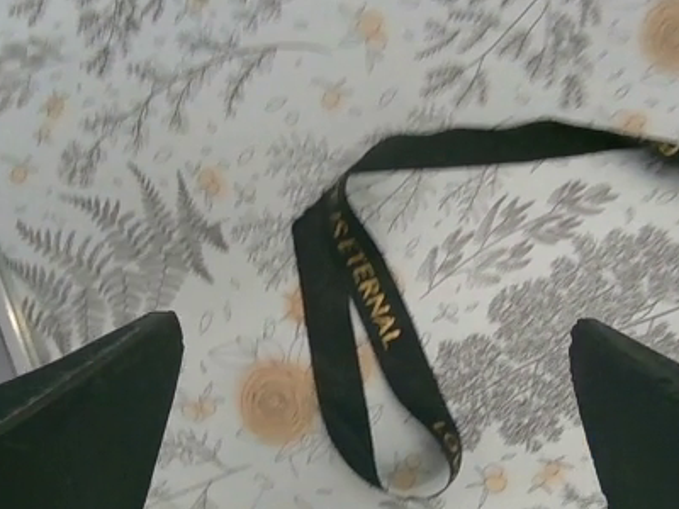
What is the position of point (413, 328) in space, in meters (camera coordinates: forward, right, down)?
(0.344, 0.039, 0.038)

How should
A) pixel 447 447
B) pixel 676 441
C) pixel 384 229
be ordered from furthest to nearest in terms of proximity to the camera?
pixel 384 229 → pixel 447 447 → pixel 676 441

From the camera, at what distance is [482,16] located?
0.335 meters

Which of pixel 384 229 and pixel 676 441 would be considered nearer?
pixel 676 441

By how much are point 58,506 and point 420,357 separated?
26.1 centimetres

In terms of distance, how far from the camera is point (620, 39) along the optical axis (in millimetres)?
325

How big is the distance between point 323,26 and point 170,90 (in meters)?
0.088

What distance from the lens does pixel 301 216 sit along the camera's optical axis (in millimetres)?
350

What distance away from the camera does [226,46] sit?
0.355m

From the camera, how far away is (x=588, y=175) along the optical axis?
1.082 ft

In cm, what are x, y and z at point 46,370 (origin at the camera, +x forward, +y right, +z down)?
(10.8, -4.6, 1.8)

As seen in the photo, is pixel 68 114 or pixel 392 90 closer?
pixel 392 90

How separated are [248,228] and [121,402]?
0.241 m

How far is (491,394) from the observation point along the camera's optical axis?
13.41 inches

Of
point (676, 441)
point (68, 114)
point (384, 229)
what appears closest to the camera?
point (676, 441)

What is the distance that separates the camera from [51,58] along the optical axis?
14.54 inches

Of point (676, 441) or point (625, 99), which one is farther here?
point (625, 99)

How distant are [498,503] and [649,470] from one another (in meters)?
0.258

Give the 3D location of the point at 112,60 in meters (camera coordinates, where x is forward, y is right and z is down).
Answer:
(0.364, -0.122, -0.105)

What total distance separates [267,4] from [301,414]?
8.55 inches

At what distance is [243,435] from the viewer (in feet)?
1.183

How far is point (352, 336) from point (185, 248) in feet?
0.331

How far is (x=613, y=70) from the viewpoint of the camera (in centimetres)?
32.6
